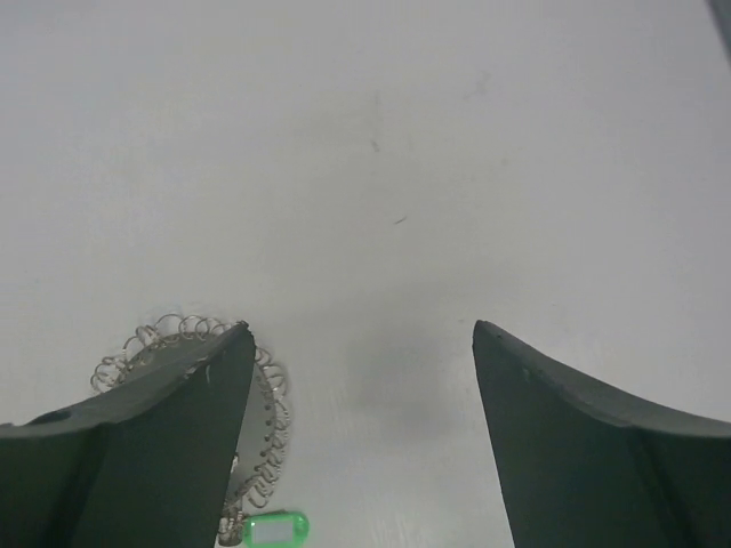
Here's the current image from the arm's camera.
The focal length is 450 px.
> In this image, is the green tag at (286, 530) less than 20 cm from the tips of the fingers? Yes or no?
No
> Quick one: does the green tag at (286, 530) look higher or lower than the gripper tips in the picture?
Lower
